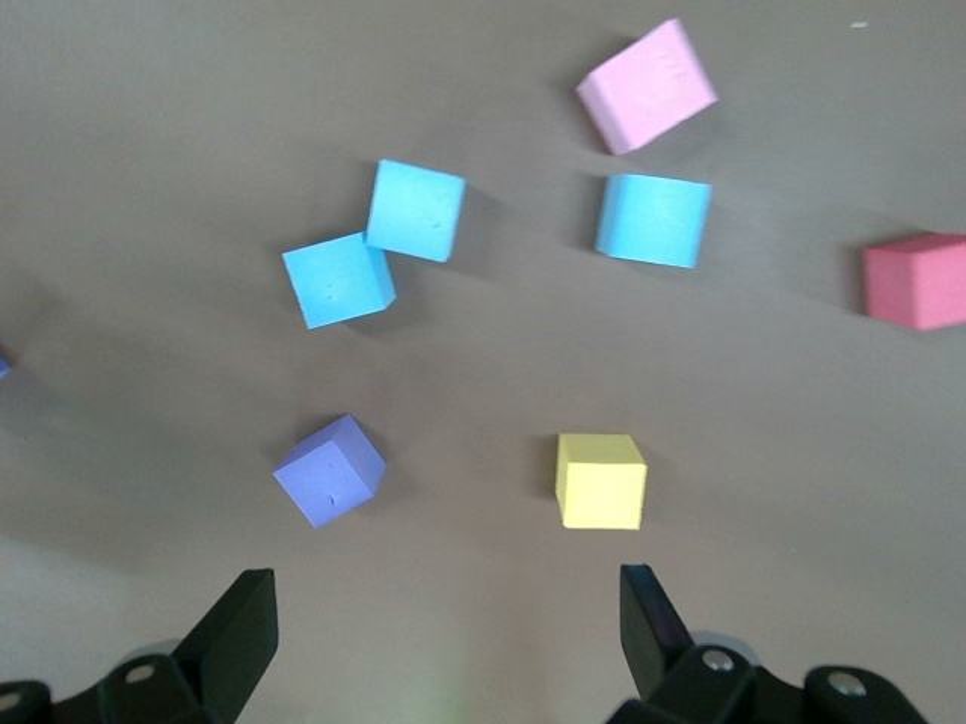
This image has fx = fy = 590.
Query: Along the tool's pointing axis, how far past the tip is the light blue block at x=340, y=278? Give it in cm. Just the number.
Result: 27.8
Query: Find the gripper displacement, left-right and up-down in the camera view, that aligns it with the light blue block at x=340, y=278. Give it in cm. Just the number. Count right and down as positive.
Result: [-9.4, -9.2]
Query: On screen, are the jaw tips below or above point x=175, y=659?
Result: Above
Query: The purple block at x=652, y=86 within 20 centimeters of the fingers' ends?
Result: No
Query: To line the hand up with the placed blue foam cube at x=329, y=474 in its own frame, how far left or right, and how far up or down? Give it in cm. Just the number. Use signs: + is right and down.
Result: [-11.3, 6.4]
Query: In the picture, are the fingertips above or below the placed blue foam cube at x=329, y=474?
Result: Below
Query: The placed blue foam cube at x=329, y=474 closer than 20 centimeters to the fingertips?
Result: No
